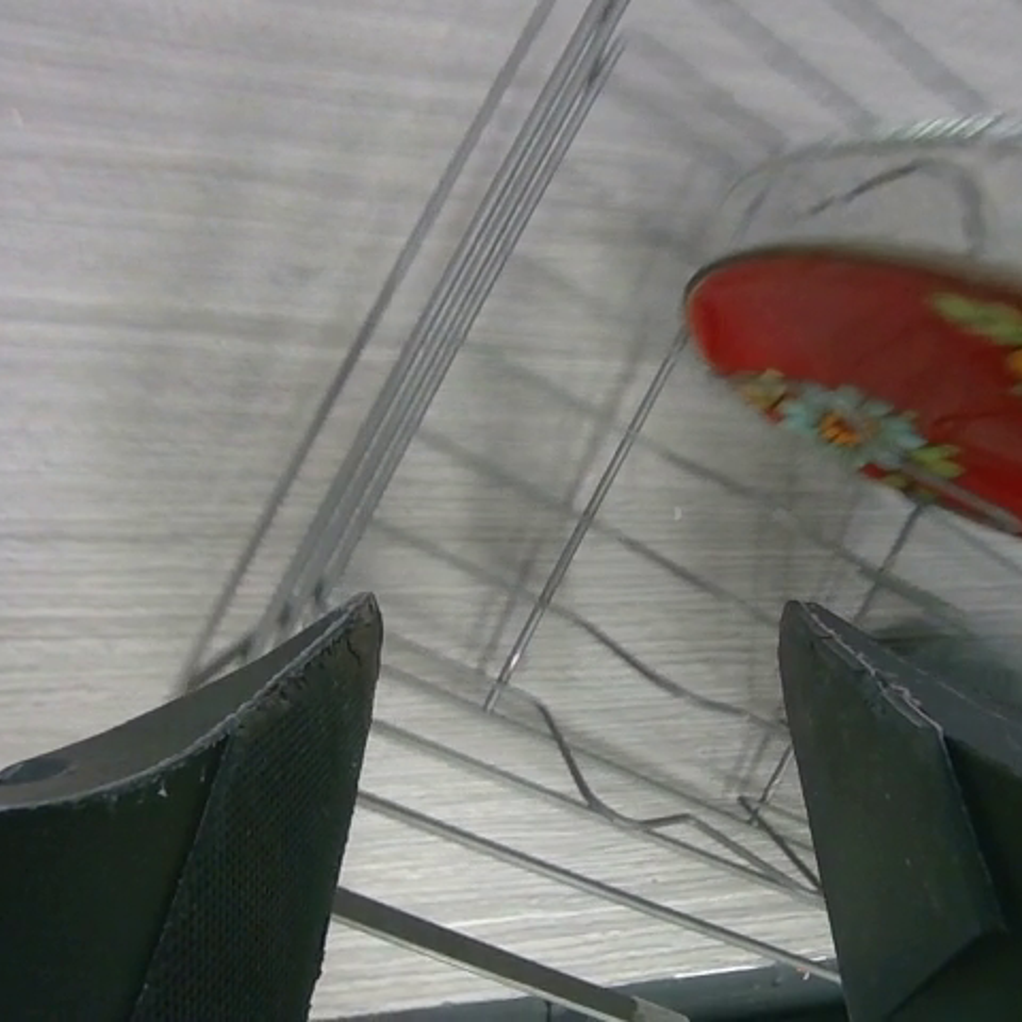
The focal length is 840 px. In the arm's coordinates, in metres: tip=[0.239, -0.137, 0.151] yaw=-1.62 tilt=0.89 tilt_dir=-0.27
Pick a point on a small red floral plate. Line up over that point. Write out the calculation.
Small red floral plate: pixel (1010, 405)
Going straight down, the gripper lands at: (482, 562)
Gap right in the picture ≈ 0.114 m
Gap up in the picture ≈ 0.045 m
Picture right, in the arm's axes = (cos(yaw), sin(yaw)) = (cos(-1.62), sin(-1.62)) = (-0.049, -0.999)
Picture up, in the arm's axes = (-sin(yaw), cos(yaw)) = (0.999, -0.049)
Move = gap right · picture right + gap up · picture up = 0.114 · (-0.049, -0.999) + 0.045 · (0.999, -0.049) = (0.039, -0.116) m
New position = tip + move = (0.239, -0.137) + (0.039, -0.116) = (0.278, -0.253) m
Length of the move = √(0.039² + (-0.116)²) = 0.122 m
Already lined up (within 0.02 m)? 0.122 ≥ 0.02, so no
